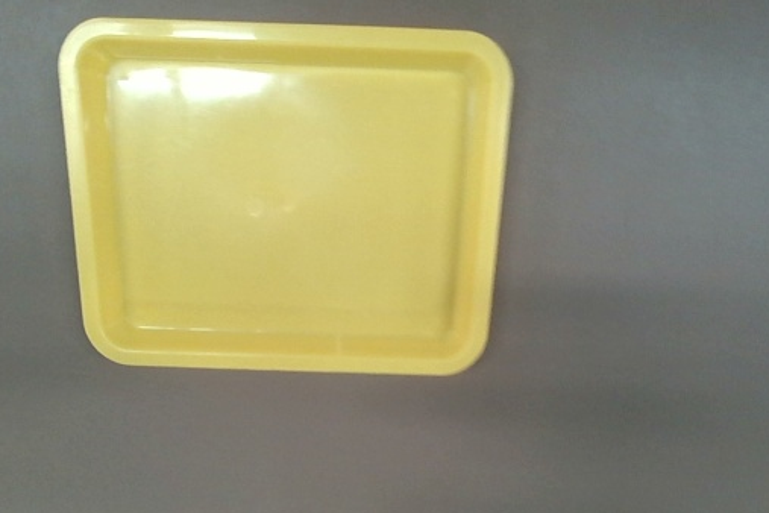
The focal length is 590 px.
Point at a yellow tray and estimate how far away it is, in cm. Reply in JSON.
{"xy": [285, 184], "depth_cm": 47.5}
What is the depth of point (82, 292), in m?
0.472
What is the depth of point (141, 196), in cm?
47.7
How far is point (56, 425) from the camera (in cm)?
53.2
